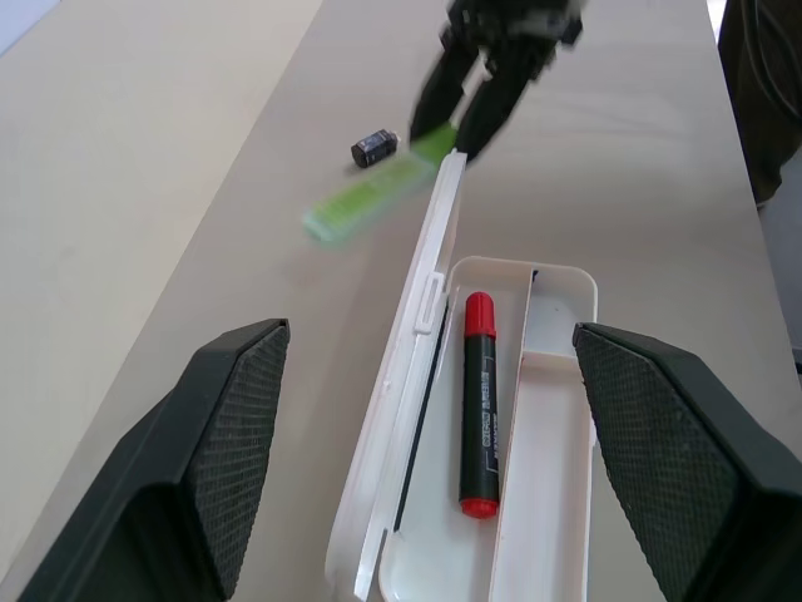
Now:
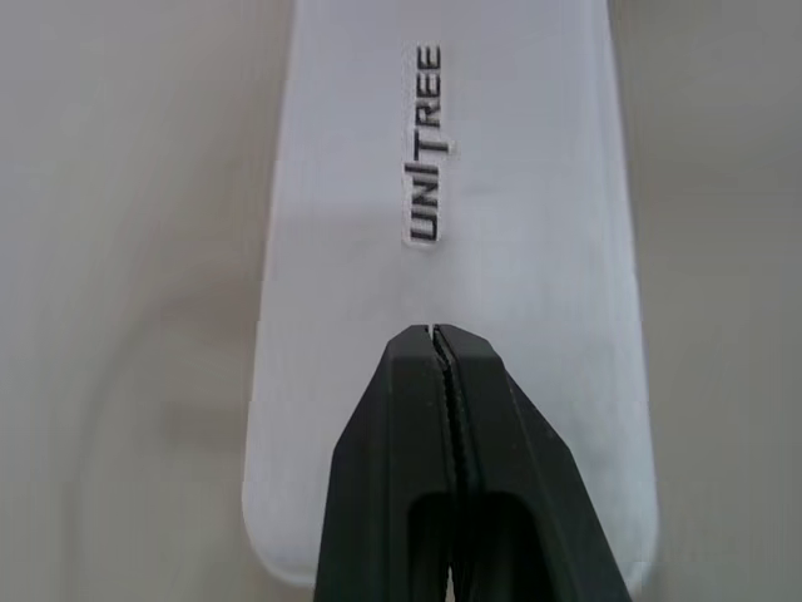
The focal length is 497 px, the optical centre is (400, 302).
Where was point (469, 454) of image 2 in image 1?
on the gripper
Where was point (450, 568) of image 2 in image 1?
on the gripper
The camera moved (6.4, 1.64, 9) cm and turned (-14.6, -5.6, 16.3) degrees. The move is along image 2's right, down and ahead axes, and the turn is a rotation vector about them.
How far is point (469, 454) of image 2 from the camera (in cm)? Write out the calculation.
Same point in image 1: it moves with the camera, so can't triangulate
Depth by eye ≈ 6.2 cm
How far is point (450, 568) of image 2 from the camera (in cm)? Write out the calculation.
Same point in image 1: it moves with the camera, so can't triangulate
Depth by eye ≈ 6.5 cm
